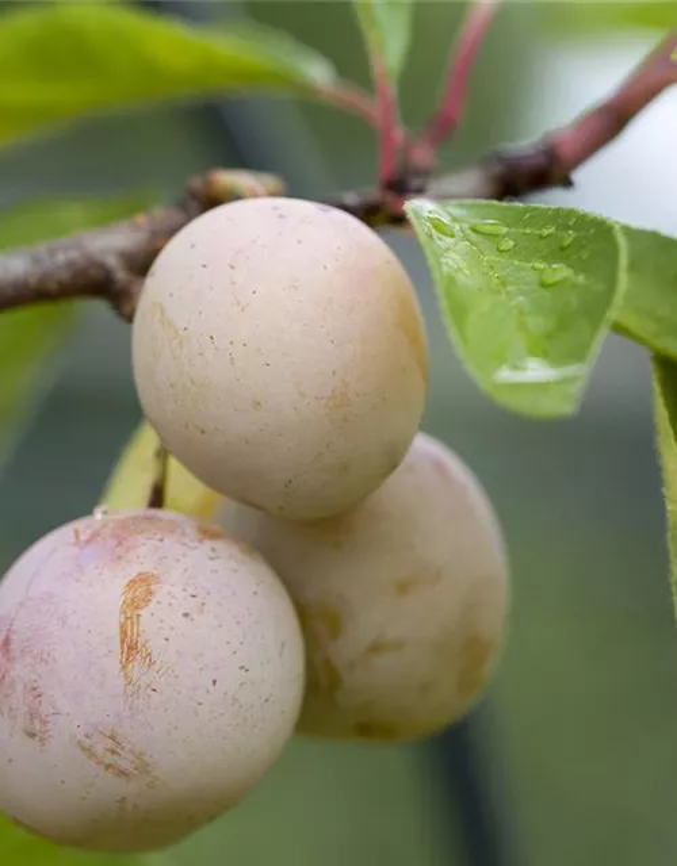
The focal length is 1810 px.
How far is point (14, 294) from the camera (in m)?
0.226
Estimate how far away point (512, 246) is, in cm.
17.7
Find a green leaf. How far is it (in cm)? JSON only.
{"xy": [523, 294], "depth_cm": 17.1}
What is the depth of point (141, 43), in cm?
27.4
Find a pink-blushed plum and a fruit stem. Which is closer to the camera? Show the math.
Pink-blushed plum: at (282, 355), depth ≈ 18.8 cm
Fruit stem: at (160, 479), depth ≈ 21.6 cm
Compare the depths: 18.8 < 21.6
Closer: pink-blushed plum
